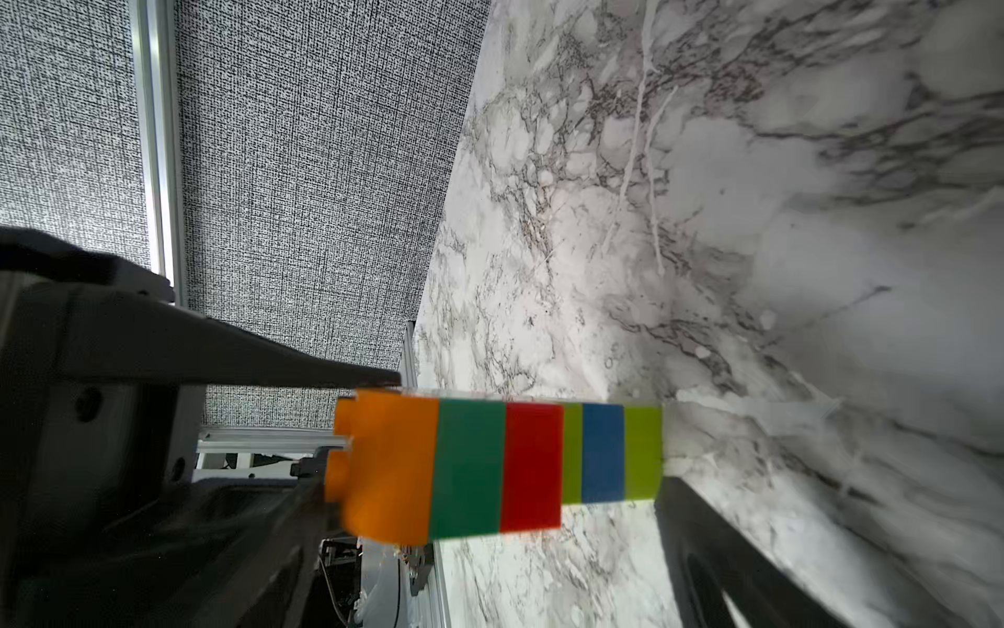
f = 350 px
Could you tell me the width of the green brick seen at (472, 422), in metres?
In reality, the green brick seen at (472, 422) is 0.020 m wide.
